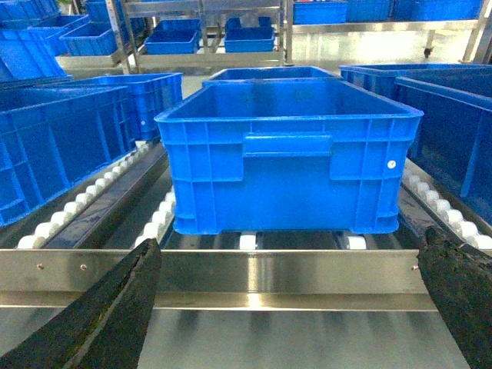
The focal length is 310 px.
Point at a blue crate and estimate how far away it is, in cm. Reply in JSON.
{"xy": [275, 155], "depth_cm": 35.6}
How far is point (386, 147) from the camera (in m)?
0.367
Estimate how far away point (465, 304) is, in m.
0.075
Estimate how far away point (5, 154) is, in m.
0.442
